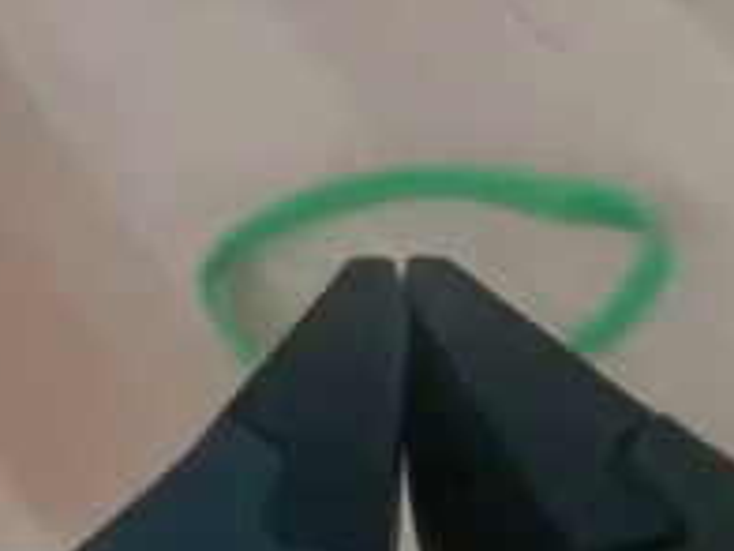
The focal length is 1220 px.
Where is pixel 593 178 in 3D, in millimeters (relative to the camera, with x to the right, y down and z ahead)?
(34, -15, 189)

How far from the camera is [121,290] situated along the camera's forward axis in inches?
8.62

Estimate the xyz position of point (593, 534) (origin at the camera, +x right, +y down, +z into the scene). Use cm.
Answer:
(1.2, 1.3, 6.7)

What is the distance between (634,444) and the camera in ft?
0.247

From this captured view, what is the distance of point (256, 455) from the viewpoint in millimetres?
72

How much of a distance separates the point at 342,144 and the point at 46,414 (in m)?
0.073

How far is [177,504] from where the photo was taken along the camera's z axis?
0.215ft

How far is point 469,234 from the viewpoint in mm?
195

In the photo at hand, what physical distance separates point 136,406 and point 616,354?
83 mm

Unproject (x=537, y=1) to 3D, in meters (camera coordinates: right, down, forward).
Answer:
(0.027, -0.045, 0.196)

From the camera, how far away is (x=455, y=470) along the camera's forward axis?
91mm

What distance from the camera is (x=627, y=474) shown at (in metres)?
0.071

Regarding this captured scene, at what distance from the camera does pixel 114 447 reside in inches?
8.47

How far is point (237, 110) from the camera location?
0.704 ft
